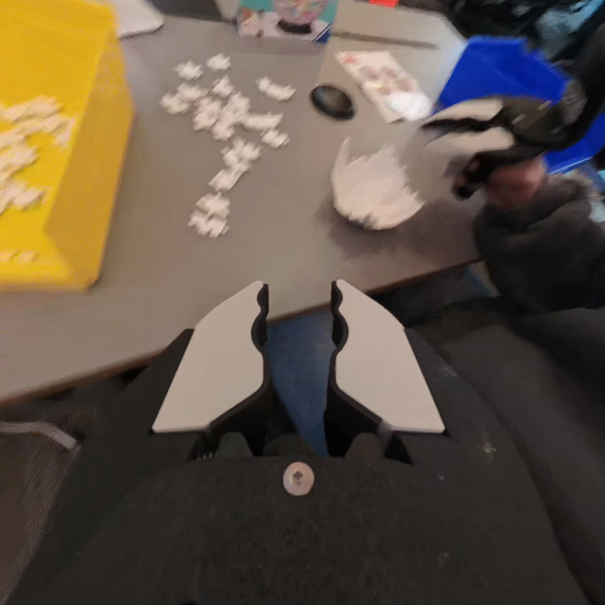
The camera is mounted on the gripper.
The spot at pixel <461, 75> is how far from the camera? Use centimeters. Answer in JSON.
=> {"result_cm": 50.5}
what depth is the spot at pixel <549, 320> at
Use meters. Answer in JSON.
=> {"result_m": 0.295}
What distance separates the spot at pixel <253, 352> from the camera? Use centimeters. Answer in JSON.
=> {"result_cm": 8.3}
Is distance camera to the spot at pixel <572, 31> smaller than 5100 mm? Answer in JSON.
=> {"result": true}
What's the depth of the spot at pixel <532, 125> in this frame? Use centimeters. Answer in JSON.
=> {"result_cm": 29.3}
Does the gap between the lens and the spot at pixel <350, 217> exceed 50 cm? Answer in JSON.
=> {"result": false}
